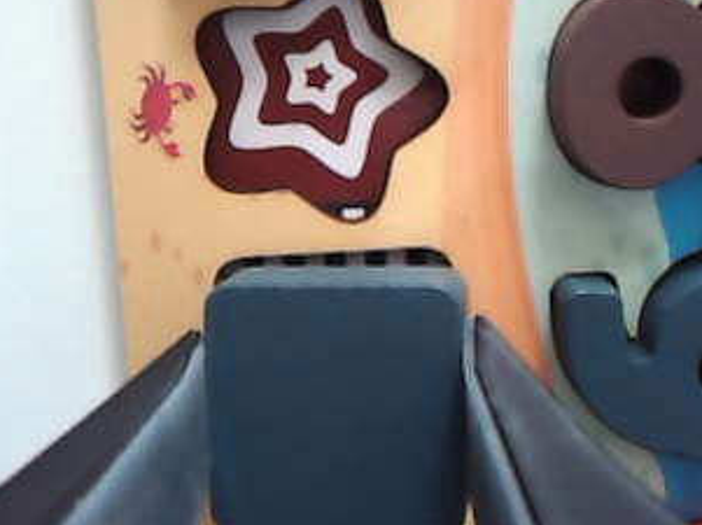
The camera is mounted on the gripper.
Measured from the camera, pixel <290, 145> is 0.15 meters away.
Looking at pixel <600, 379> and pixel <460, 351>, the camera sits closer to pixel <460, 351>.
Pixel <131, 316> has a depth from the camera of 0.15 meters.
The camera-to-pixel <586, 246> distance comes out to 0.15 meters.
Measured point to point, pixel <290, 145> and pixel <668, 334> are 0.06 meters apart.
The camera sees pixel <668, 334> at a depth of 0.15 meters.
